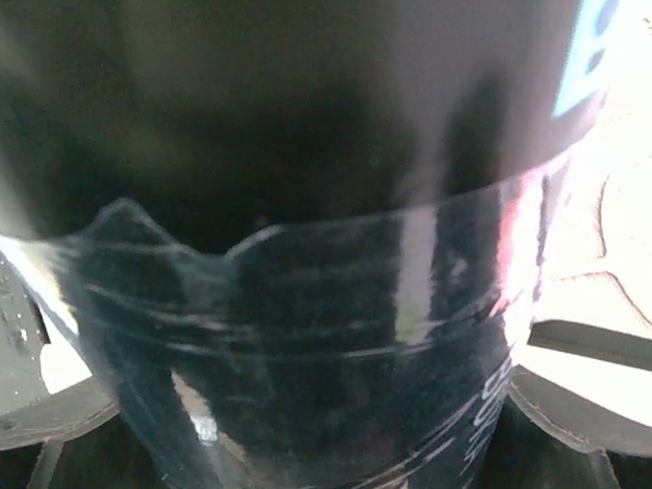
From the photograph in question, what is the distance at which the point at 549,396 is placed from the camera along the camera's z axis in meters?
0.09

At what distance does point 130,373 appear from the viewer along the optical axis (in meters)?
0.07

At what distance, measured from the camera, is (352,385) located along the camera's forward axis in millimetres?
61

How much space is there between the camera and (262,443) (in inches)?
2.62

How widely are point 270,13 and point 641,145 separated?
537 mm

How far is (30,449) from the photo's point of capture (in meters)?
0.06

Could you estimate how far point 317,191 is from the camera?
0.154 feet

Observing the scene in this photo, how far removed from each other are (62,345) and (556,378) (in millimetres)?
337

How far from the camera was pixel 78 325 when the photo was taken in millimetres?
61

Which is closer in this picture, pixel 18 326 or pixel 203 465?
pixel 203 465

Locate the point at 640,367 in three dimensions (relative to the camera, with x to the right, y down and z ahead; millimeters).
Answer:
(238, 93, 392)

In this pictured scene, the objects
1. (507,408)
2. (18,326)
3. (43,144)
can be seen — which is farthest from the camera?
(18,326)

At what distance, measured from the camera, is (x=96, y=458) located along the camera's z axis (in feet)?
0.24

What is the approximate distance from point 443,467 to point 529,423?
0.050 feet

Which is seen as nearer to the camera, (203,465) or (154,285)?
(154,285)

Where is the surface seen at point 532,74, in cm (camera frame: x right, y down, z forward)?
(1.8, -1.5, 4.8)

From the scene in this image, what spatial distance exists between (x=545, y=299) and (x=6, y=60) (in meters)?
0.42

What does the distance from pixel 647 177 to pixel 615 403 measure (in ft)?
0.70

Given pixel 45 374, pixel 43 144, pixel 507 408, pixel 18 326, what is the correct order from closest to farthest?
pixel 43 144
pixel 507 408
pixel 45 374
pixel 18 326

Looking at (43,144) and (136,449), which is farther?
(136,449)

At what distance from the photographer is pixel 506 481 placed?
0.306 feet

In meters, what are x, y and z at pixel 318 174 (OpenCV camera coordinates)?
(-0.001, -0.006, 0.046)

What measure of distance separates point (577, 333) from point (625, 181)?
15.6 centimetres
